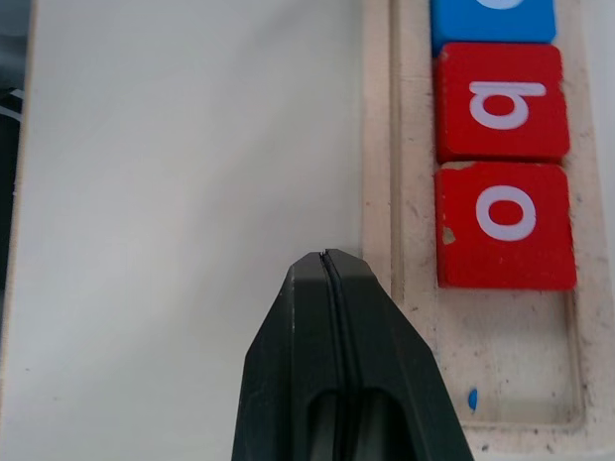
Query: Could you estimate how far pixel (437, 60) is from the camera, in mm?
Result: 104 millimetres.
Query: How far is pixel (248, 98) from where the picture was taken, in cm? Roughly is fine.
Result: 12 centimetres.
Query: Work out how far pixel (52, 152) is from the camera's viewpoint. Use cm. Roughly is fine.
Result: 12 centimetres.
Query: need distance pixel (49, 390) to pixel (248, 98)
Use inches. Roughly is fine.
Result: 4 inches.
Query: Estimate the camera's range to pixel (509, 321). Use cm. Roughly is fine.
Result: 10 centimetres.
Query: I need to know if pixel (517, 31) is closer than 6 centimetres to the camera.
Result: No.
